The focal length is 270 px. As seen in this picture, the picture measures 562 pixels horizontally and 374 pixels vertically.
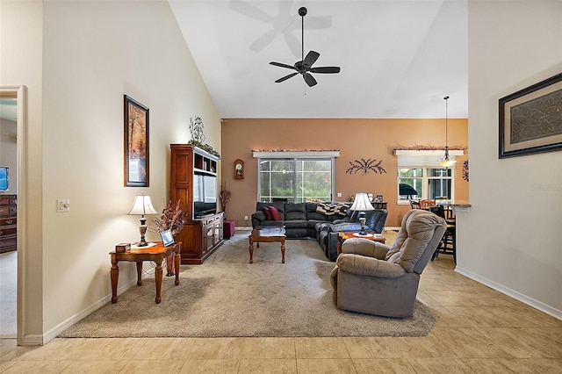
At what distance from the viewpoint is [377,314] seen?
262cm

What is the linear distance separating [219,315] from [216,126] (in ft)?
20.9

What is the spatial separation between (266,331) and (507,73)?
4049 mm

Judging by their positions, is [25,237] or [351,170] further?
[351,170]

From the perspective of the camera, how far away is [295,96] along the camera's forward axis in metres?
7.58

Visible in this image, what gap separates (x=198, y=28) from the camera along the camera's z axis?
5465mm

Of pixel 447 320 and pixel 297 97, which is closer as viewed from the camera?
pixel 447 320

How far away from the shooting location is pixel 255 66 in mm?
6449

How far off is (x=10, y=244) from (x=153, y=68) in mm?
4621

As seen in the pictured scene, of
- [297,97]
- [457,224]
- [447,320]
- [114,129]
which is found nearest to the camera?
[447,320]

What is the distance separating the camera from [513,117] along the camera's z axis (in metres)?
3.22

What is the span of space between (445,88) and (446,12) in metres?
2.45

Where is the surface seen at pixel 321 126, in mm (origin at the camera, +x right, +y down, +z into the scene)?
(1290, -1900, 8539)

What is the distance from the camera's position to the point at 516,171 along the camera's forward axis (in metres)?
3.16

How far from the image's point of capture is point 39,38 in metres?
2.29

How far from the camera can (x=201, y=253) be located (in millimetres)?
4602

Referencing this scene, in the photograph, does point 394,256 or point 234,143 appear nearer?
point 394,256

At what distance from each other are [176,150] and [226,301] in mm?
2894

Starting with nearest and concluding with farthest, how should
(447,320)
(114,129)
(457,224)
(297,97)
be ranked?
(447,320) → (114,129) → (457,224) → (297,97)

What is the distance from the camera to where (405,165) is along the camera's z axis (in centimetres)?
859

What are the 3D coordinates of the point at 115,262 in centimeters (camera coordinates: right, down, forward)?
(-179, 81, 293)

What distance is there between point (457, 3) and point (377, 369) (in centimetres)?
592

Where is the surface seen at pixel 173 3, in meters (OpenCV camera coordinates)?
(-1.98, -3.36, 4.96)
